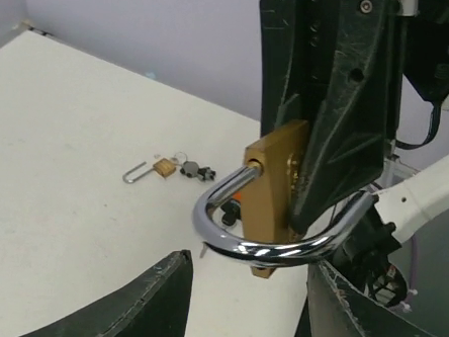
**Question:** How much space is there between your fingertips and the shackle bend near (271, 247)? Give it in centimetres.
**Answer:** ~1.4 cm

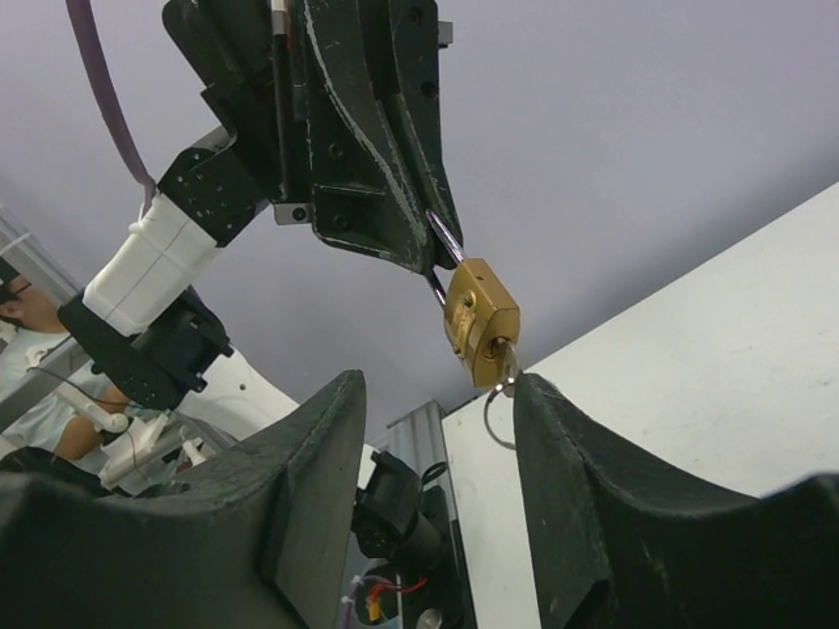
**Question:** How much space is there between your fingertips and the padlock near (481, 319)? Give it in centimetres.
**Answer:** ~2.2 cm

